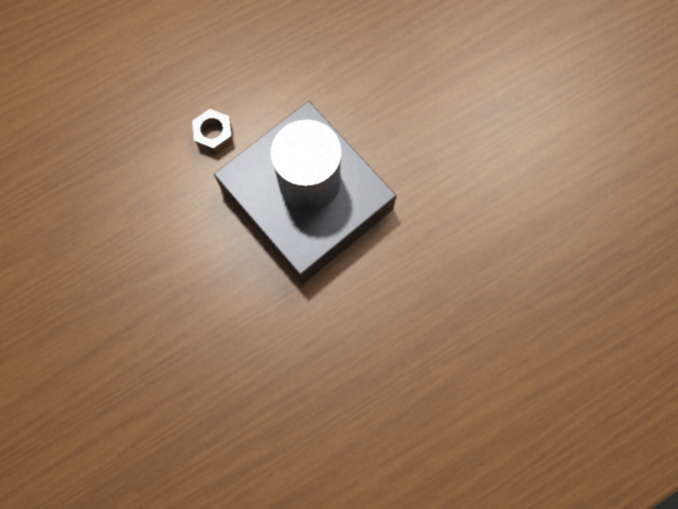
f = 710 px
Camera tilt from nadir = 15 degrees
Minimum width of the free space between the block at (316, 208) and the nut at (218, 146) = 16mm
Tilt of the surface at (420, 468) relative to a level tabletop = 0 degrees
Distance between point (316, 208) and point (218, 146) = 69mm
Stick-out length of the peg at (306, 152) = 37mm
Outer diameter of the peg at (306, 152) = 31mm
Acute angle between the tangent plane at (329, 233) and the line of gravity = 90 degrees
